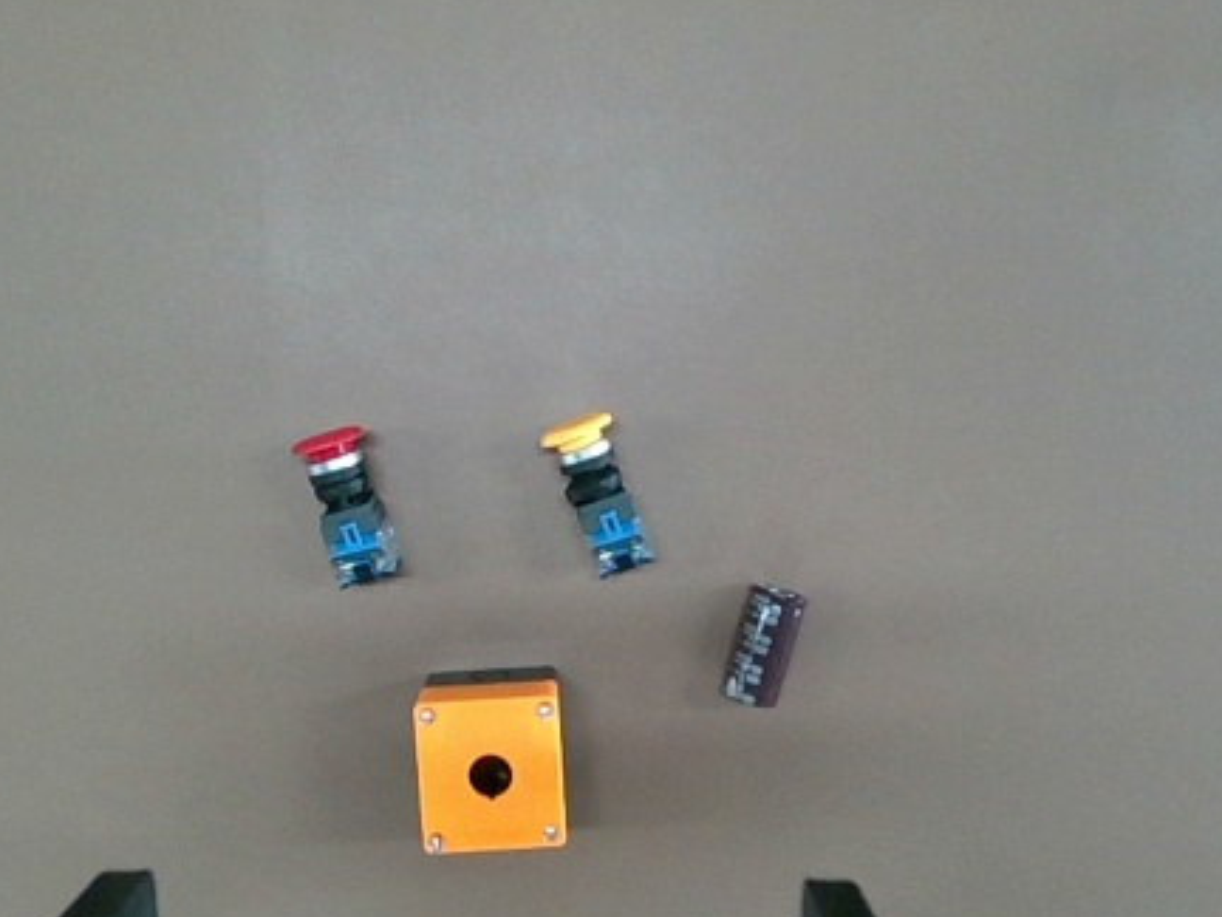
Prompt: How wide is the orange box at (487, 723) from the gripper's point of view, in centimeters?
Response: 7.0

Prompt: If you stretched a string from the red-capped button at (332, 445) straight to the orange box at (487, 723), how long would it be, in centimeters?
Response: 16.0

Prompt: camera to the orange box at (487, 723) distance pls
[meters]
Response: 0.543

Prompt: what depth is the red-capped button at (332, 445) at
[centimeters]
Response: 55.4

